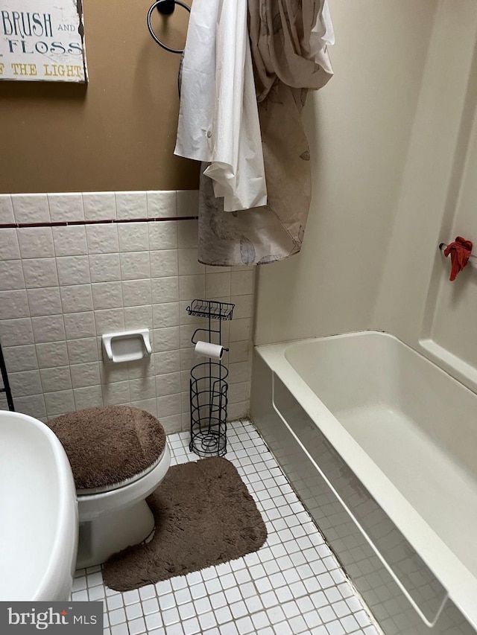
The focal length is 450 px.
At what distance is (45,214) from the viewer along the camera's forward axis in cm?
148

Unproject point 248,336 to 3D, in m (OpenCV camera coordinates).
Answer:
(0.04, 0.09, 1.99)

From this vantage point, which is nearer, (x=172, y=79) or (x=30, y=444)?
(x=30, y=444)

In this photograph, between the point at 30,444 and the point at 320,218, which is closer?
the point at 30,444

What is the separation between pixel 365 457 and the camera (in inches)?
56.2

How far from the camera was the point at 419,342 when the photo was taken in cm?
199

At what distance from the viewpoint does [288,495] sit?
178 centimetres

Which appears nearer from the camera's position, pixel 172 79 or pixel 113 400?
pixel 172 79

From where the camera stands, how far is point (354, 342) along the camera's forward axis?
6.98ft

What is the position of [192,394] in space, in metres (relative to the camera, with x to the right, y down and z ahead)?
(-0.20, 0.35, 2.00)

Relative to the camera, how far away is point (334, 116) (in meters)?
1.69

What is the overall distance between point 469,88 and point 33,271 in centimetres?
170

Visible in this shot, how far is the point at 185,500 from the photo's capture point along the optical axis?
1.72 meters

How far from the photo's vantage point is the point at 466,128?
169 centimetres

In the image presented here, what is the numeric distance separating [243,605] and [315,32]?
5.56ft

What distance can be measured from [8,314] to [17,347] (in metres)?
0.13

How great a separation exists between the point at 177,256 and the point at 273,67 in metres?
0.72

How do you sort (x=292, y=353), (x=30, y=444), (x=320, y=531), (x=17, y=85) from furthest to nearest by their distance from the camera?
(x=292, y=353) > (x=320, y=531) > (x=17, y=85) > (x=30, y=444)

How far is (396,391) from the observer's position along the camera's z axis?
2119mm

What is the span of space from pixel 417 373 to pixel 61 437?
148 centimetres

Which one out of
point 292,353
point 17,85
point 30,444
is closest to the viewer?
point 30,444

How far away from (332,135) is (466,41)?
55cm

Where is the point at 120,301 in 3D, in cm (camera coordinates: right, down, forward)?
(-45, -6, 171)
